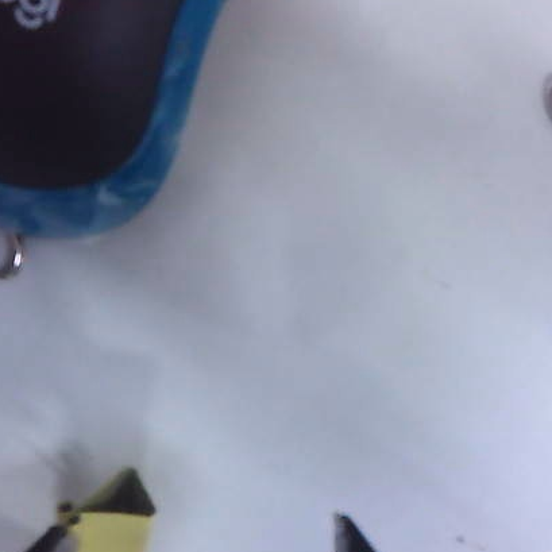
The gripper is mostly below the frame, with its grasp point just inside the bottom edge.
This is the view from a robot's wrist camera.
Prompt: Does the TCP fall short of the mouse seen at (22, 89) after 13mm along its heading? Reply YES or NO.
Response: YES

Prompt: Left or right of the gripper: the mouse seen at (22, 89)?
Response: left

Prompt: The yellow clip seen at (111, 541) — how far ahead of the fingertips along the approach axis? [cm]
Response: 0.9

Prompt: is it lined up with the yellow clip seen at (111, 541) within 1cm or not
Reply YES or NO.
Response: NO

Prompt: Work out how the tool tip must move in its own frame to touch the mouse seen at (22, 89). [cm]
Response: left: 2.7 / up: 6.1 / forward: 3.0

